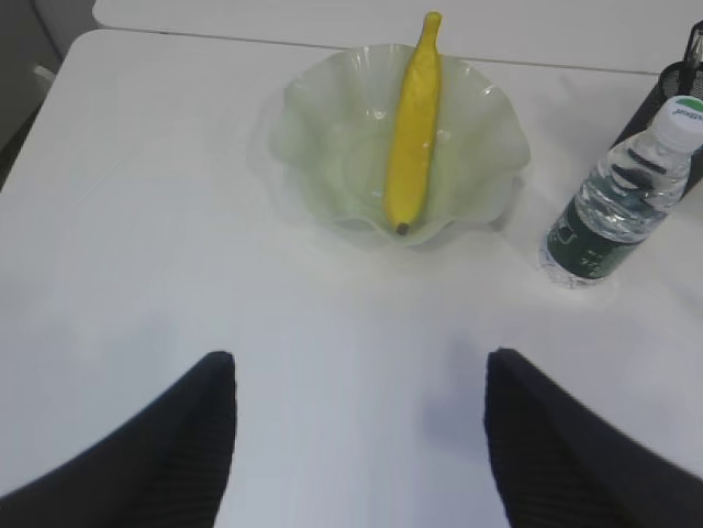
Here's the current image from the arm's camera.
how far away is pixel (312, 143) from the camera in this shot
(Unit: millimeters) 484 mm
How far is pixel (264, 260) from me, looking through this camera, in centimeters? 45.0 cm
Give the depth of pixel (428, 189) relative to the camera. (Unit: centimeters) 49.4 cm
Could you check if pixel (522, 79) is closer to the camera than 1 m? yes
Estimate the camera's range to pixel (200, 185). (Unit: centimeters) 48.6 cm
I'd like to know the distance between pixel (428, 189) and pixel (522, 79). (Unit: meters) 0.192 m
